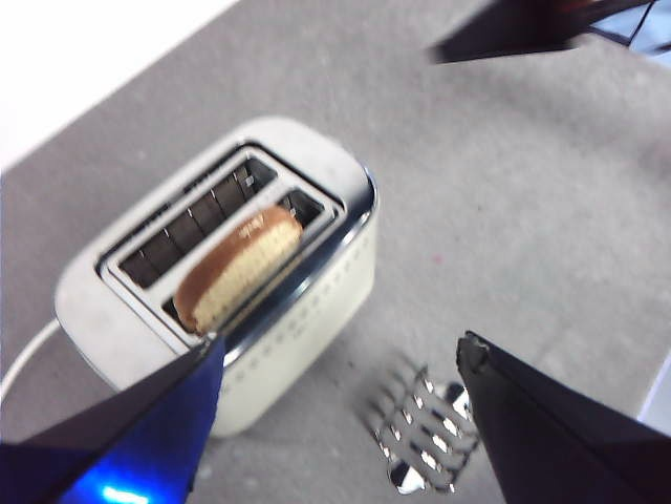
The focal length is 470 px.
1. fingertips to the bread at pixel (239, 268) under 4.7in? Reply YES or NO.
NO
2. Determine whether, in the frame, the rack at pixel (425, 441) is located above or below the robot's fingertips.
below
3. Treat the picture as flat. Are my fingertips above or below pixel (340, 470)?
above
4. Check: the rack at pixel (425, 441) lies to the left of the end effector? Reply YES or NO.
NO
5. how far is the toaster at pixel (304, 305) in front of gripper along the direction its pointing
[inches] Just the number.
8.3
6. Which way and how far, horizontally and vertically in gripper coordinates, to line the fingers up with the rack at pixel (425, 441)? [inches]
3.1 right, 10.3 down
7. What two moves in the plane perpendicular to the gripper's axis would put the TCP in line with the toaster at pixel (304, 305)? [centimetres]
3.0 left, 9.3 down
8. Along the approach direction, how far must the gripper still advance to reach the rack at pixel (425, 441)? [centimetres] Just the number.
25.4
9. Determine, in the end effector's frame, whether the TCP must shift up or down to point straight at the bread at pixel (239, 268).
down
